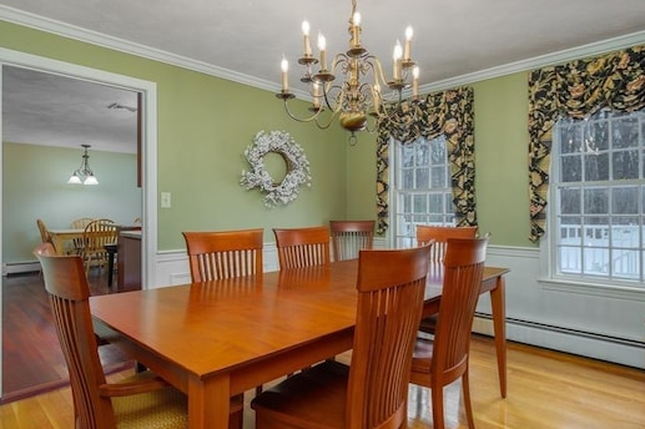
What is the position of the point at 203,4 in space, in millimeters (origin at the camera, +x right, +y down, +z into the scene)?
(-704, -1265, 2372)

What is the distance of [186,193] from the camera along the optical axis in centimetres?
336

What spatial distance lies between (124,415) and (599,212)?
333 centimetres

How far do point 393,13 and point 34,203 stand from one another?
25.2 ft

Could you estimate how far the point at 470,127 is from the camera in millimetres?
3489

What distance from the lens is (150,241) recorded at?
10.4 feet

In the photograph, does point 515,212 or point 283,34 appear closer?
point 283,34

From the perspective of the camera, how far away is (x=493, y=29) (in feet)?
8.54

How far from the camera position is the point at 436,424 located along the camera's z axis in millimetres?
1637

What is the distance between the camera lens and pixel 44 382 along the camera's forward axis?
9.22 feet

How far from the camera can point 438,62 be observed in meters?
3.25

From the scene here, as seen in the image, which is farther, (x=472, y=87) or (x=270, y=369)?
(x=472, y=87)

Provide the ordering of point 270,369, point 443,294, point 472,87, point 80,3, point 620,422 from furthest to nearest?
point 472,87 → point 80,3 → point 620,422 → point 443,294 → point 270,369

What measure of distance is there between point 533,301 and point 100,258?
6.78 metres

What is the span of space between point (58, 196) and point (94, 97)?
14.0 feet

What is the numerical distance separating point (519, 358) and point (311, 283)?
2013 millimetres

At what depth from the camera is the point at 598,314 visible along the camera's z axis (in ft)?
9.37

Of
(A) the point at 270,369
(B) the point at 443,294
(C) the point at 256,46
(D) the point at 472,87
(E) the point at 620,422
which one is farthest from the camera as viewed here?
(D) the point at 472,87

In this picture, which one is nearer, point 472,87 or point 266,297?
point 266,297

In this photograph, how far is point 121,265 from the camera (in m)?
4.49

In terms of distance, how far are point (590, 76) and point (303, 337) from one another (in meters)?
2.96

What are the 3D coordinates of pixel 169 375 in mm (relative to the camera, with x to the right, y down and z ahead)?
(-433, 459, 1149)

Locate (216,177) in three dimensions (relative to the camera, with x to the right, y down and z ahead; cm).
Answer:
(-93, -33, 354)
